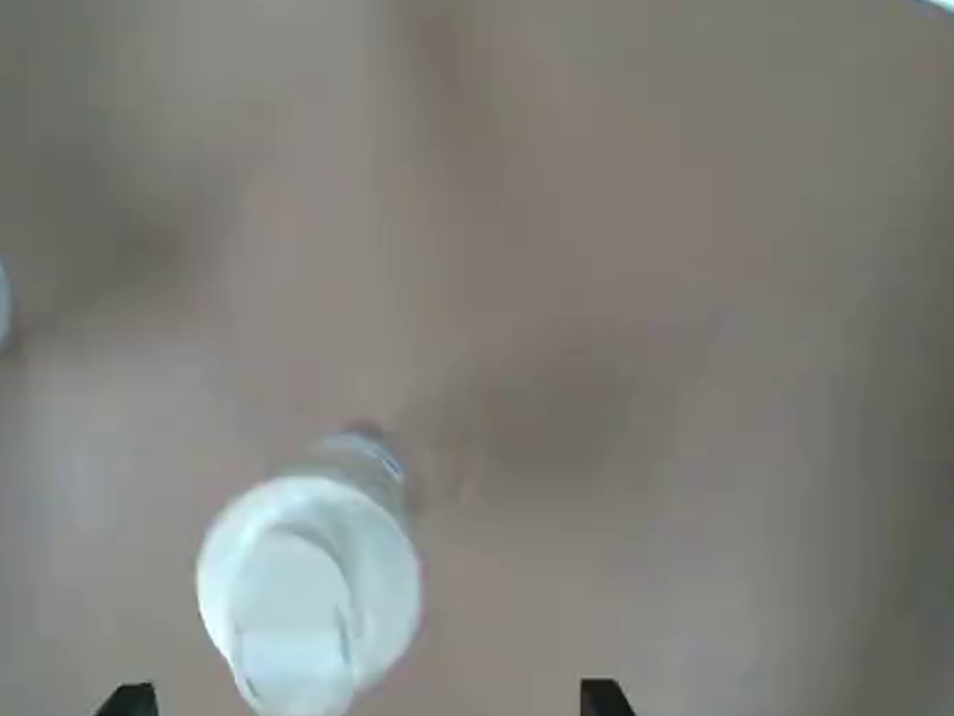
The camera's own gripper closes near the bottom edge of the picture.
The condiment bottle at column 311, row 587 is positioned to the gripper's left.
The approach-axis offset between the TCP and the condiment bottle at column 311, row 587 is 2.5 inches.
